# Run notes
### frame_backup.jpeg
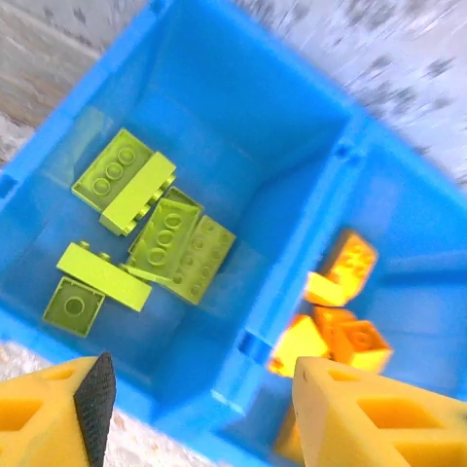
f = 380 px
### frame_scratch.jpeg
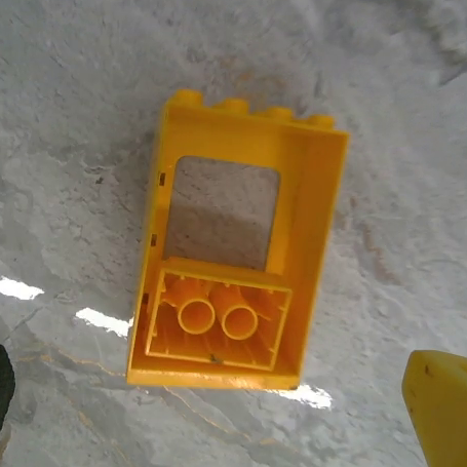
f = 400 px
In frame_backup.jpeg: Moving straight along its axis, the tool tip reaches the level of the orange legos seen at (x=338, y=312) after 8 in.
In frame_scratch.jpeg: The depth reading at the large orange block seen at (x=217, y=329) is 6 in.
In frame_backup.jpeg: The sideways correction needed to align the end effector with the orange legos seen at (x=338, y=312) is 5 in right.
